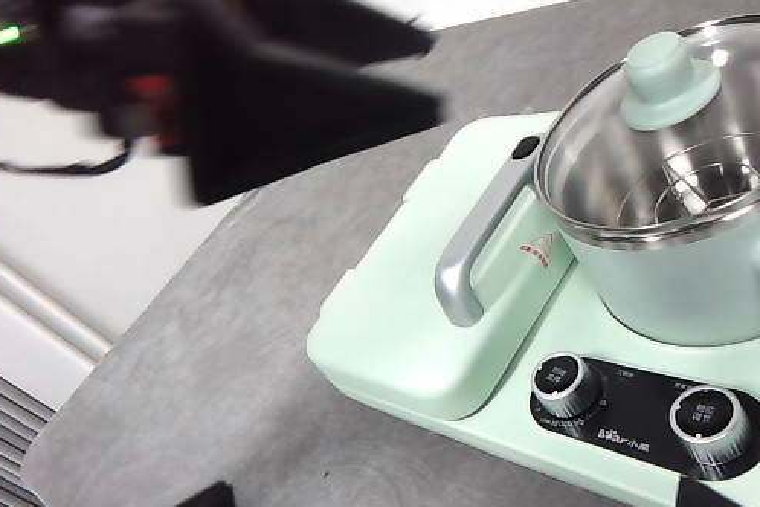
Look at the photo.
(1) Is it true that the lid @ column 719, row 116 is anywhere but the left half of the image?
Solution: Yes.
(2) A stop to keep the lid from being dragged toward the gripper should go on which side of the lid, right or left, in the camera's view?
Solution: Left.
